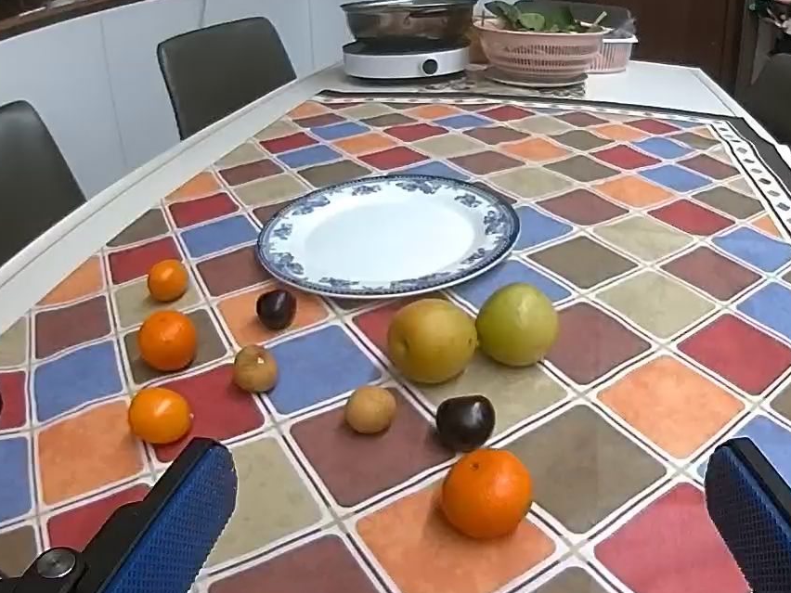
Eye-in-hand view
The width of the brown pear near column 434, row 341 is 0.052 m.
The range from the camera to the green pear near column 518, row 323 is 0.321 m.
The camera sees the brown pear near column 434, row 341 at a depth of 0.306 m.
